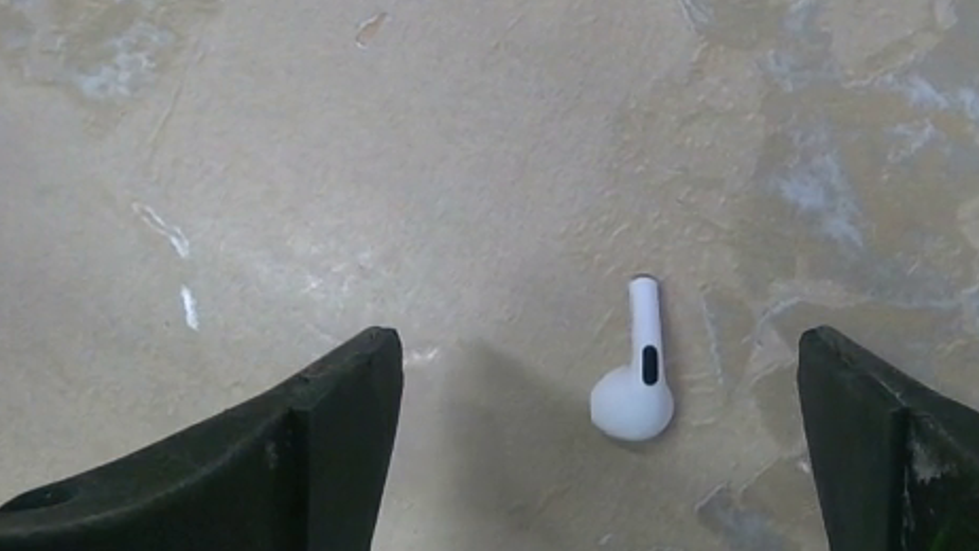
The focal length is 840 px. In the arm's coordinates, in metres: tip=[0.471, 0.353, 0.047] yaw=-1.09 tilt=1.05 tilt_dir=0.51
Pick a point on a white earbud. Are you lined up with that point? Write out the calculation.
White earbud: at (630, 399)
Where the gripper would land if lowered straight down: (606, 351)
Gap right in the image ≈ 0.005 m
Gap up in the image ≈ -0.009 m
Image right, in the arm's axes = (cos(yaw), sin(yaw)) = (cos(-1.09), sin(-1.09)) = (0.462, -0.887)
Image up, in the arm's axes = (-sin(yaw), cos(yaw)) = (0.887, 0.462)
Move = gap right × image right + gap up × image up = 0.005 × (0.462, -0.887) + (-0.009) × (0.887, 0.462) = (-0.006, -0.009) m
New position = tip + move = (0.471, 0.353) + (-0.006, -0.009) = (0.465, 0.344) m
Distance to move = √((-0.006)² + (-0.009)²) = 0.011 m
Lined up (within 0.02 m)? 0.011 < 0.02, so yes
